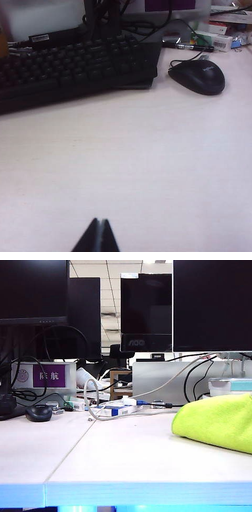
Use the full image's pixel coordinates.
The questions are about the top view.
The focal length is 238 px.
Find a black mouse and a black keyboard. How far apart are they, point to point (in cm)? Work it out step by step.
Black mouse: at (198, 77), depth ≈ 38.0 cm
Black keyboard: at (51, 68), depth ≈ 41.1 cm
Difference in the image plane ≈ 24.3 cm
Depth difference = 41.1 - 38.0 = 3.1 cm
Straight-line distance = √(difference in the image plane² + depth difference²) = √(24.3² + 3.1²) = 24.5 cm
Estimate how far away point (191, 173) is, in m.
0.264
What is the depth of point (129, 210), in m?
0.234
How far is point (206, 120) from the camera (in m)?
0.336
